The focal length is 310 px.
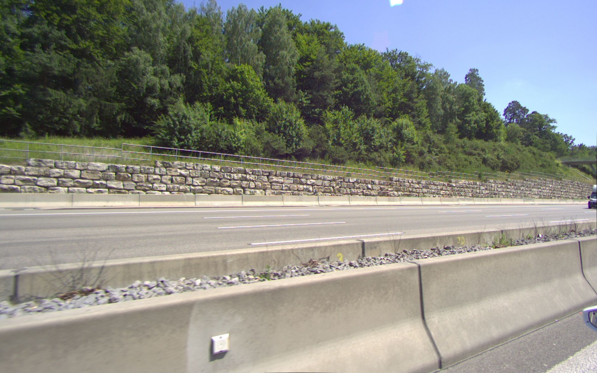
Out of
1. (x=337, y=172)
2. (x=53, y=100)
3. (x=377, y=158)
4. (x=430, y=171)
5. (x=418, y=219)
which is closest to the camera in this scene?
(x=418, y=219)

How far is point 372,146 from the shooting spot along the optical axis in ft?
146

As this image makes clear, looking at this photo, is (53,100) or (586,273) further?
(53,100)

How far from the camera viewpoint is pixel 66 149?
22.0 metres

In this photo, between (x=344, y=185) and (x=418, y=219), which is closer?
(x=418, y=219)

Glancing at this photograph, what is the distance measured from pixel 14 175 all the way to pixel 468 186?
5151cm

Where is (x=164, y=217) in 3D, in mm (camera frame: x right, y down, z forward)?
(-6020, 1201, 13500)

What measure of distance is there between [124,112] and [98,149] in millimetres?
8310

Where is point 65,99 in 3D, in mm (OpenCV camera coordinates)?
(-21394, -7778, 27798)

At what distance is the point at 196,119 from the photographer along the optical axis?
29659mm

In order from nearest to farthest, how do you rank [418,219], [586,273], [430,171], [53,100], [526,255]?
[526,255]
[586,273]
[418,219]
[53,100]
[430,171]

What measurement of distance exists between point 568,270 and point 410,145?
46.4 metres

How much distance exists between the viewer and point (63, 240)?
25.6 ft

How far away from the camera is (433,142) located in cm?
5381

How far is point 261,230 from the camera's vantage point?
10.3 meters

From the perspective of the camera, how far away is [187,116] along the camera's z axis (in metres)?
29.0

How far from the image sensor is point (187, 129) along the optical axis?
28.8m

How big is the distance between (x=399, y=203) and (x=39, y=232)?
27.4 meters

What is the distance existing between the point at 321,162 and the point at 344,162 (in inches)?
300

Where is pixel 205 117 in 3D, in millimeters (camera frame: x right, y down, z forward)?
(-9605, -6977, 30944)

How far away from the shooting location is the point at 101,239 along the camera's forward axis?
26.5 feet

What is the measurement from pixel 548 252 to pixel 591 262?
1.49 meters

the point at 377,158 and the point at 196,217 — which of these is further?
the point at 377,158
